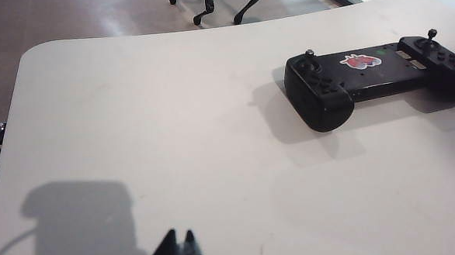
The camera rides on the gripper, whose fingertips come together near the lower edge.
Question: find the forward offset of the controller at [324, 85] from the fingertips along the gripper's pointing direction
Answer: 28.2 cm

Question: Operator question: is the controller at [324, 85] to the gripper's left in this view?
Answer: no

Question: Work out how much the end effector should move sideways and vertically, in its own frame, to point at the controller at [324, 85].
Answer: right by 12.8 cm and down by 9.1 cm

